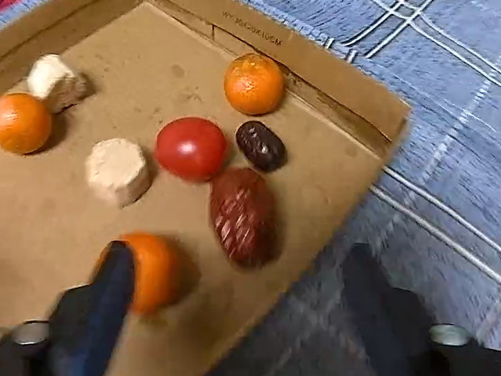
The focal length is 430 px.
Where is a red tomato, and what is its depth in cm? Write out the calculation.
Position in the image: (192, 146)
Endpoints: (157, 136), (223, 158)
Apparent size = sqrt((223 - 157)^2 + (158 - 136)^2) = 70 px
True size: about 3.2 cm
Distance = focal length * true size / apparent size = 430 * 3.2 / 70 = 19.7 cm
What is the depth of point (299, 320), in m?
0.167
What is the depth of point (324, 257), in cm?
18.4
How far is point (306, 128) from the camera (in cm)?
22.3
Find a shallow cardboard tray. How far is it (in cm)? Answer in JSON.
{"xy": [14, 230], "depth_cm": 18.2}
